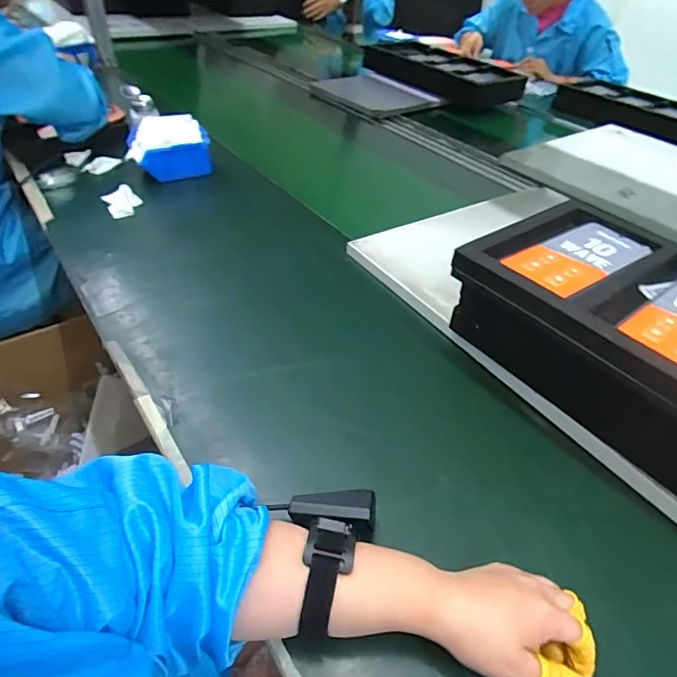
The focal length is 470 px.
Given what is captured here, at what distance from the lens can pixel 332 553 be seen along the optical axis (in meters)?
0.33

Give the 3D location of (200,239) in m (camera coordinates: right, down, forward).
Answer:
(-0.224, -0.160, 0.762)

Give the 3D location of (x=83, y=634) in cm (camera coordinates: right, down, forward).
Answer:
(-13.7, 15.9, 25.3)

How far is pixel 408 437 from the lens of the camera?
488 mm

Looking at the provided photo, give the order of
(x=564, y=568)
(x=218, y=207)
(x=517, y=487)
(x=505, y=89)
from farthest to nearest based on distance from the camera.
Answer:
(x=505, y=89) > (x=218, y=207) > (x=517, y=487) > (x=564, y=568)

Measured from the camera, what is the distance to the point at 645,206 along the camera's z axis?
907mm

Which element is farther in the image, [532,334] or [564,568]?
[532,334]

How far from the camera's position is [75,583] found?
261mm

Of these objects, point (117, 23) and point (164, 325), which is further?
point (117, 23)

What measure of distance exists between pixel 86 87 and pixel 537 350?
88.7cm

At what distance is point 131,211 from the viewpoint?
2.590ft

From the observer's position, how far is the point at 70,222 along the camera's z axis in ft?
2.47

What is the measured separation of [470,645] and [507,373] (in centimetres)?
29.1

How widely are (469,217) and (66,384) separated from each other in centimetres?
85.5

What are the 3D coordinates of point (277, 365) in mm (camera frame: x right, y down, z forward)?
(-71, 32, 550)

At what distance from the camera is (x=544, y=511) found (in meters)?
0.43

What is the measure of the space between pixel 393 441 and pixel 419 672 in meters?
0.20

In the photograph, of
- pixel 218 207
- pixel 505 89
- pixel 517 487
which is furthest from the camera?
pixel 505 89

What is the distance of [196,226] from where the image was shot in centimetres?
79.3

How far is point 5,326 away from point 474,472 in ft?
3.40

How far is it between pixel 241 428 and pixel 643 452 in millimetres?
388

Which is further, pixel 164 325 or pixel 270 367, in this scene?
pixel 164 325

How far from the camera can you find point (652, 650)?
1.163ft
